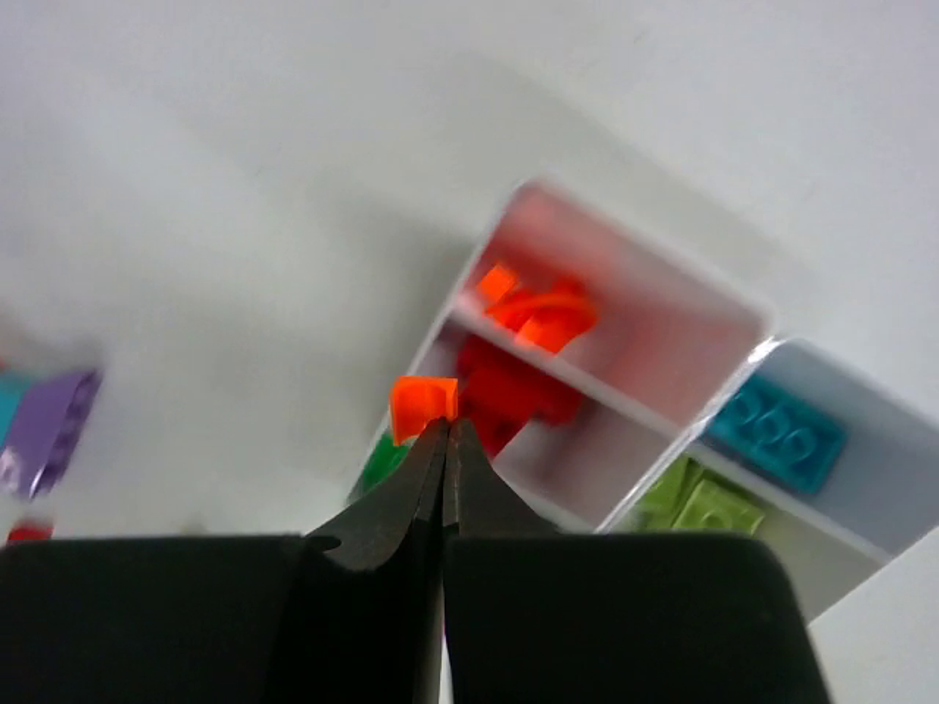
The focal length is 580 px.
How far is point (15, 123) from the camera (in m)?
0.286
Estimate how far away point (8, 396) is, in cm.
26.1
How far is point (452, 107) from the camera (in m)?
0.301
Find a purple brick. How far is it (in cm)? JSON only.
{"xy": [53, 409], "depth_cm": 26.8}
